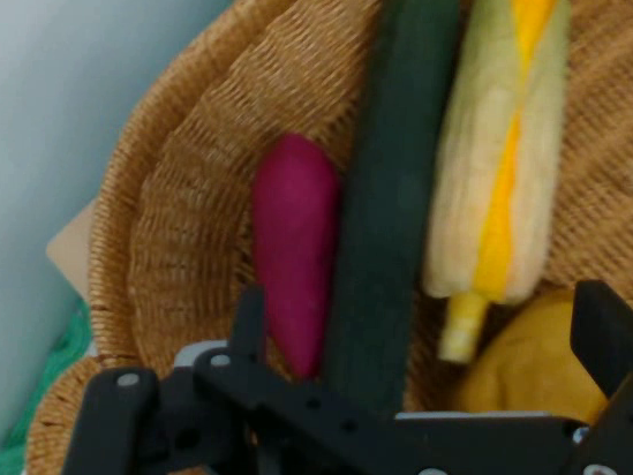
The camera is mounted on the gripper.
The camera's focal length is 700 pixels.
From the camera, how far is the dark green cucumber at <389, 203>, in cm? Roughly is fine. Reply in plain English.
The estimated depth of the dark green cucumber at <389, 203> from the camera is 31 centimetres.
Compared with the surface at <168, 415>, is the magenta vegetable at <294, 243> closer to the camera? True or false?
False
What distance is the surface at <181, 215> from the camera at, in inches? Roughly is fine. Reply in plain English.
The surface at <181, 215> sits 14 inches from the camera.
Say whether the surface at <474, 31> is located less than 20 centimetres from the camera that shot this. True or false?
False
